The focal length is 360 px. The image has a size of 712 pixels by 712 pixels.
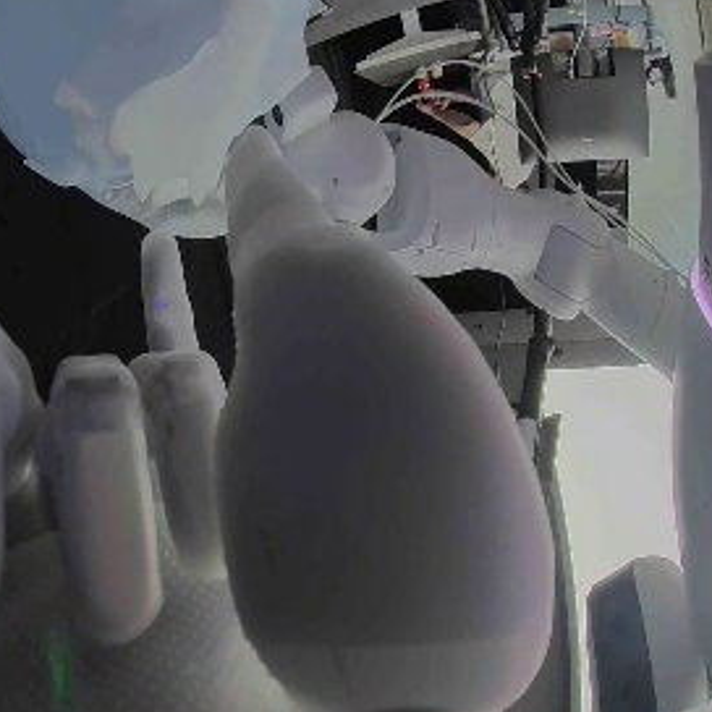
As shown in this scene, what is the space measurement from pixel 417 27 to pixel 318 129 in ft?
4.69

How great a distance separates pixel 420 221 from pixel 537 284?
0.620 feet

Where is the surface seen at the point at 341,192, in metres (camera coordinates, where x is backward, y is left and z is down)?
(-0.286, 0.009, -0.110)

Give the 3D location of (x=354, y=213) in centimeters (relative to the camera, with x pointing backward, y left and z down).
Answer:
(-29.9, -0.2, -9.8)

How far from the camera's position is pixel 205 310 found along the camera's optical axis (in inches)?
37.13

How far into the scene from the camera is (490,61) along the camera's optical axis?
1265mm

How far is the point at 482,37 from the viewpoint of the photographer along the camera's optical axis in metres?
1.24

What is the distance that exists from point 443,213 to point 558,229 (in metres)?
0.17

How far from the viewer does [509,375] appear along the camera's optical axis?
2.19m

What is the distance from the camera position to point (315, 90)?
0.24m

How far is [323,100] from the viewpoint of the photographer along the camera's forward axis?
251mm

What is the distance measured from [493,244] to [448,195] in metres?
0.08

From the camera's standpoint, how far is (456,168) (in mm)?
353

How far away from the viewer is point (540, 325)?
28.86 inches

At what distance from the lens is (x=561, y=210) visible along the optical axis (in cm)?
40.5

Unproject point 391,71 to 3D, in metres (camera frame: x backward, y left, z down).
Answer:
(-1.541, -0.236, -1.097)
